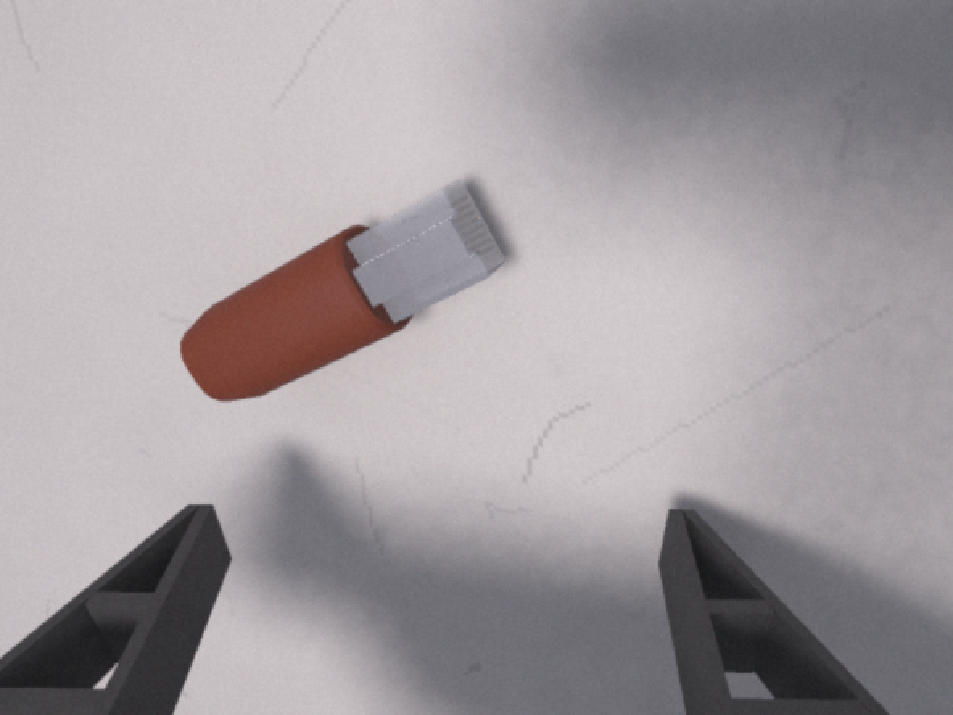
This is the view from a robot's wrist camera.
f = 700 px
### What's the approach-axis offset to the plug from the fingertips, in metres?
0.008

### The plug on the left side of the tool? True or false?
True

### Please estimate how far the point at [89, 258] lies ahead of the gripper tips along its pointing axis. [metres]
0.033

### To center the gripper on the point at [89, 258], go left or right?
left

